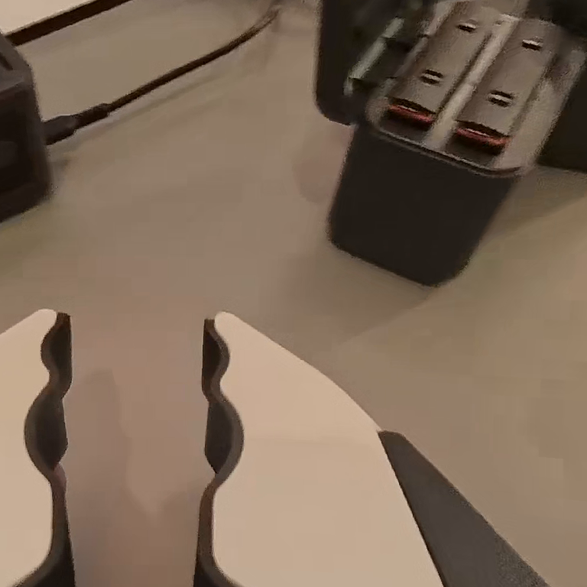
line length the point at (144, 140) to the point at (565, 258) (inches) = 6.2
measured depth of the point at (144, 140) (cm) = 24.9
